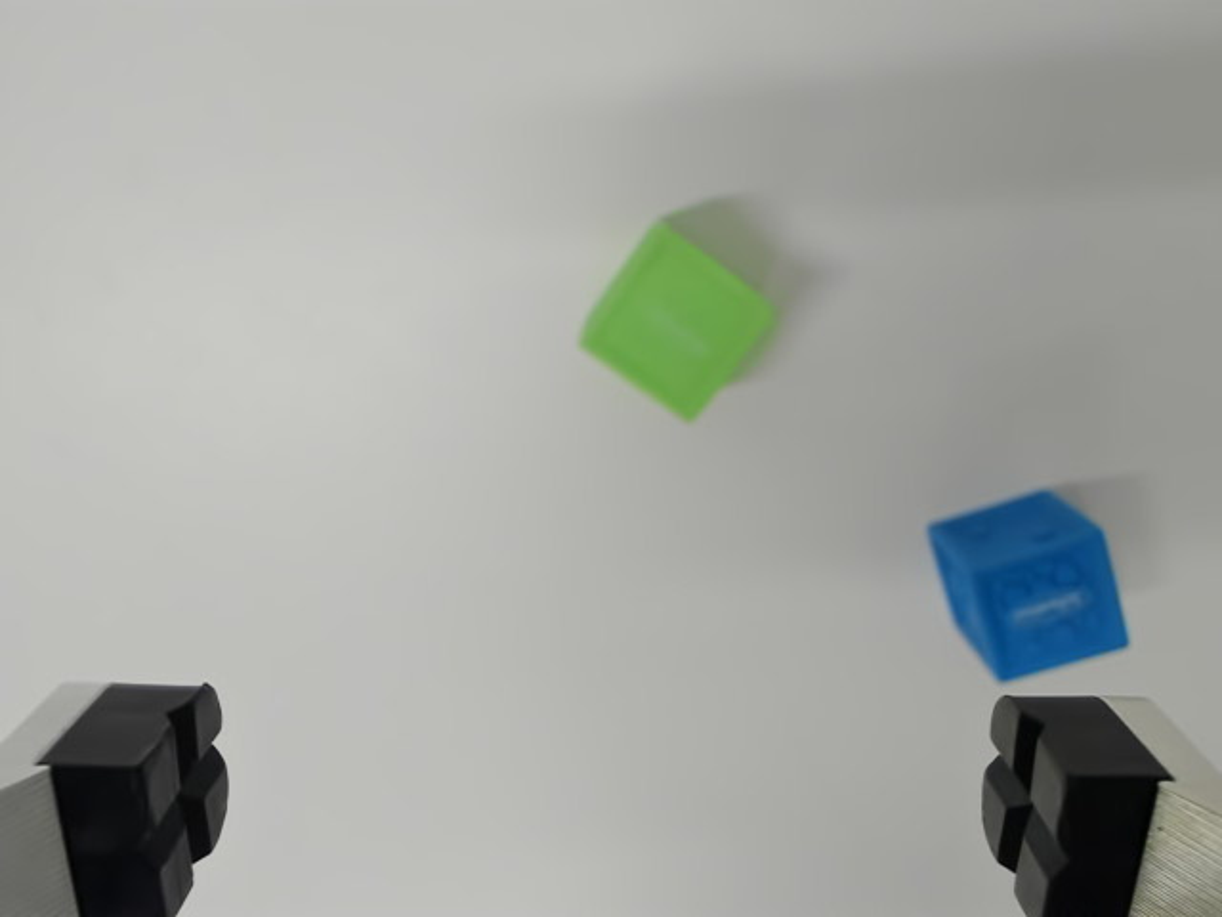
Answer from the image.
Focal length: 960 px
[request] Tell me how wide the green cube at (676, 323) is. (in mm) Format: JSON
[reply] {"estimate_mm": 55}
[request] Report the point-to-point distance between the blue cube at (1024, 568) and the green cube at (676, 323). (in mm) Format: JSON
[reply] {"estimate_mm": 168}
[request] Work out how far the green cube at (676, 323) is from the camera's viewpoint. (in mm) Format: JSON
[reply] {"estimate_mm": 358}
[request] What gripper opening do I need for the blue cube at (1024, 568) (mm)? Format: JSON
[reply] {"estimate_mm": 65}
